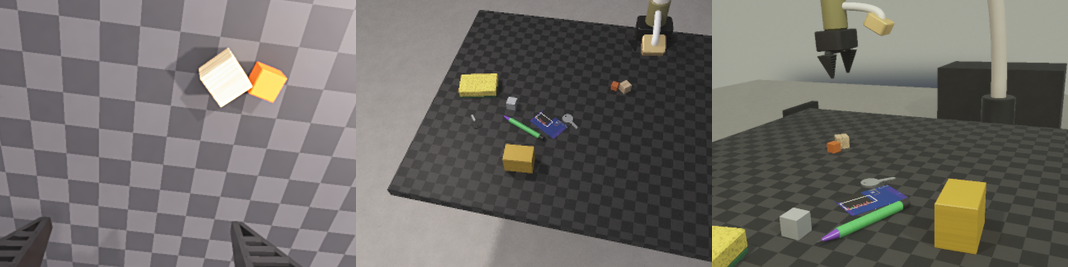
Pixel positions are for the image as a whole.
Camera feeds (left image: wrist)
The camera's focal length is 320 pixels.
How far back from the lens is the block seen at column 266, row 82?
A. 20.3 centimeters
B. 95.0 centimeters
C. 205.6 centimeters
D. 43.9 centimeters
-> A
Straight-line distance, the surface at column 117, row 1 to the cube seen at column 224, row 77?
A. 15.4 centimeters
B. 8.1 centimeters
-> B
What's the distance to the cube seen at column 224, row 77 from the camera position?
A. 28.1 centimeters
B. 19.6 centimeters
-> B
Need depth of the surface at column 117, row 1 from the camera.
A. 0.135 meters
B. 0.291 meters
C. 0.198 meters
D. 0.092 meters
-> C
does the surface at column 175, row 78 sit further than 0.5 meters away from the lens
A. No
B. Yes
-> A
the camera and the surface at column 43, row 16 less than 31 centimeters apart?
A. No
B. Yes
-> B
